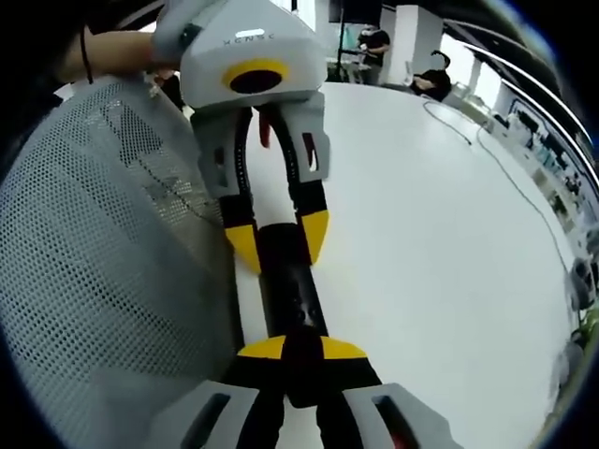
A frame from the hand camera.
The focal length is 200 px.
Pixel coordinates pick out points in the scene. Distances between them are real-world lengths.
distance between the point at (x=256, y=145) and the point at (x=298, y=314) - 263 millimeters
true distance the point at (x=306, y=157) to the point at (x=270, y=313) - 119 millimeters
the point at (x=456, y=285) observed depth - 156 millimeters
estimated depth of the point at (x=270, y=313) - 145 millimeters
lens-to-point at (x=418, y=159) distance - 279 millimeters
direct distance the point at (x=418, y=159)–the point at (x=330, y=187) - 193 millimeters
